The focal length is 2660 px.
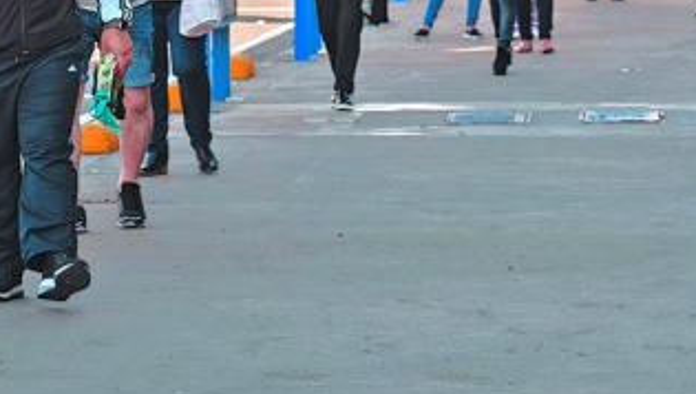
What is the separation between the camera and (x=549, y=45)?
2065 centimetres

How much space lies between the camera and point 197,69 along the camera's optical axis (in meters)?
13.3

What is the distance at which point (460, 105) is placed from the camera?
16.9m

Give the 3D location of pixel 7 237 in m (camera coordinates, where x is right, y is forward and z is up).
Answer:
(-1.23, 9.79, -0.15)

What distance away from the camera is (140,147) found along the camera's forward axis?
11771 mm

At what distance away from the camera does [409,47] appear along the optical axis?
21.6 metres

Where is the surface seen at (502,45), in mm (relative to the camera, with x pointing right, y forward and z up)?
(1095, 18880, 1073)

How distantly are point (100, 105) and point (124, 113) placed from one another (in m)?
0.53

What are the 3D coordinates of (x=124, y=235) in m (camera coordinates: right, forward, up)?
(-0.95, 11.54, -0.16)

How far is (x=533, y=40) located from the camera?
21.4 m

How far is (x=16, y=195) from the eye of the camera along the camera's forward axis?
980cm

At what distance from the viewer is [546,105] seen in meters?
16.9

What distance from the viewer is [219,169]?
13739mm
